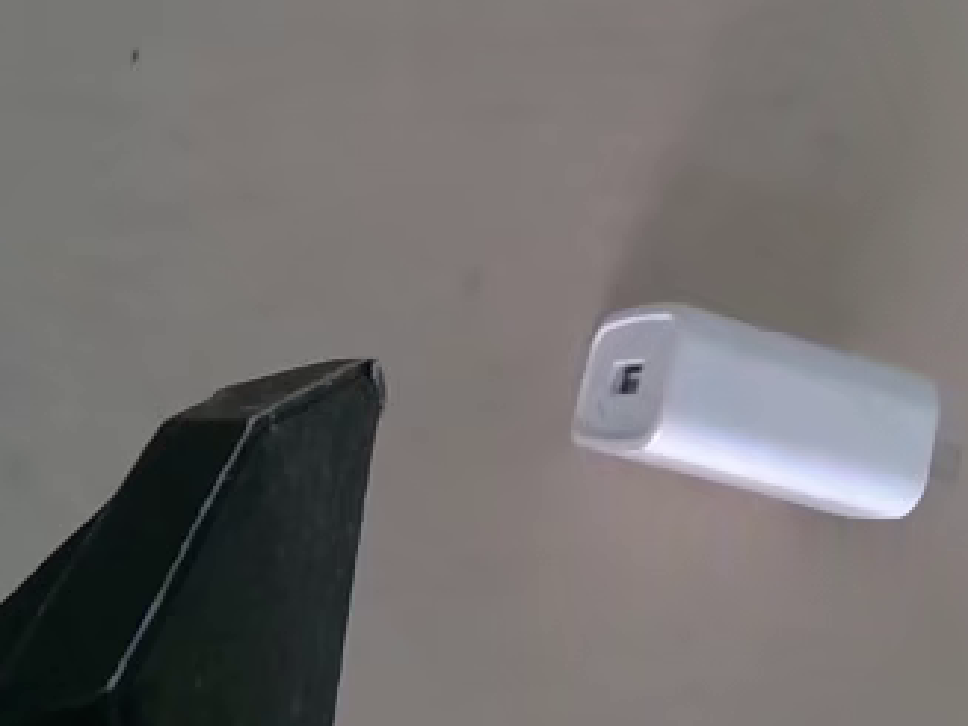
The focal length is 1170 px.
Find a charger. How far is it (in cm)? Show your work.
Position in the image: (759, 413)
Edge pixels: (587, 364), (934, 456)
Span in the image = sqrt((934 - 587)^2 + (456 - 364)^2) = 359 px
Real span: about 6.1 cm
Distance from the camera = focal length * real span / span in the image = 1170 * 6.1 / 359 = 19.9 cm
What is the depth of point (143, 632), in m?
0.061
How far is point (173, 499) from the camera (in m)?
0.069
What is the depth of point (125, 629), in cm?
6.1
